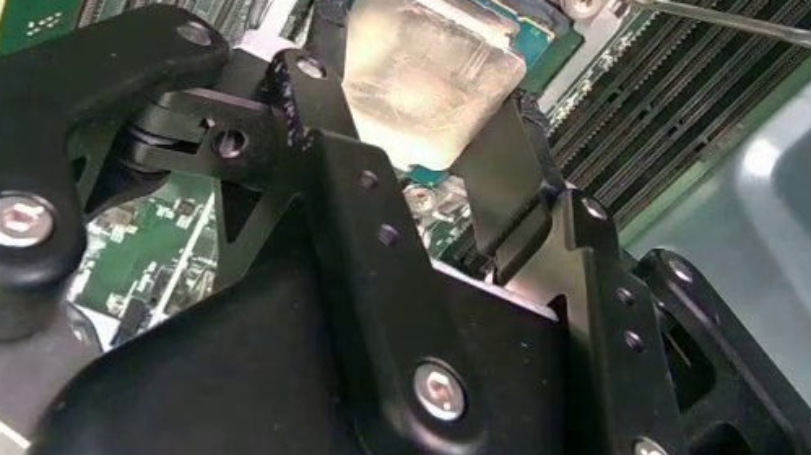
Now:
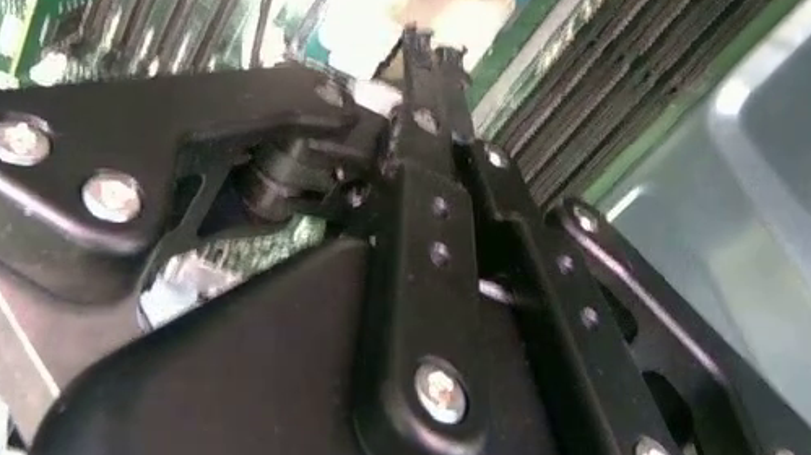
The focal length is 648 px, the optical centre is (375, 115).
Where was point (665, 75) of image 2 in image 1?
[692, 129]
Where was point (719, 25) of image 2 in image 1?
[752, 77]
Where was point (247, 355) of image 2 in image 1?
on the gripper
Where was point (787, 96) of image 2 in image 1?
out of view
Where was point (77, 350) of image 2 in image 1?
on the gripper
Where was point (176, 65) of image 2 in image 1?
hidden
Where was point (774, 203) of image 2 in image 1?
out of view
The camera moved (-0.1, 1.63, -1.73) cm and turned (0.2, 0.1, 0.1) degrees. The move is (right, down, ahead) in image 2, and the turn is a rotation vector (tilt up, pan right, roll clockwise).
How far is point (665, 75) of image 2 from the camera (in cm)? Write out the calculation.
Same point in image 1: (692, 129)
Lens distortion: small
Corrected for the turn = (692, 129) rotated by (-0.2, -0.1, -0.1) degrees = (691, 131)
Parallax in y = 131 - 75 = 56 px
Pixels from centre = 131 - 115 = 16 px
Depth = (focal length * move down - pixels from centre * move ahead) / parallax = (648 * 1.63 - 16 * (-1.73)) / 56 = (1056.24 - (-27.68)) / 56 = 1083.92 / 56 = 19.4 cm
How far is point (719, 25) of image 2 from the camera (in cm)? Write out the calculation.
Same point in image 1: (752, 77)
Lens distortion: small
Corrected for the turn = (752, 77) rotated by (-0.2, -0.1, -0.1) degrees = (750, 79)
Parallax in y = 79 - 25 = 54 px
Pixels from centre = 79 - 115 = -36 px
Depth = (focal length * move down - pixels from centre * move ahead) / parallax = (648 * 1.63 - (-36) * (-1.73)) / 54 = (1056.24 - 62.28) / 54 = 993.96 / 54 = 18.4 cm
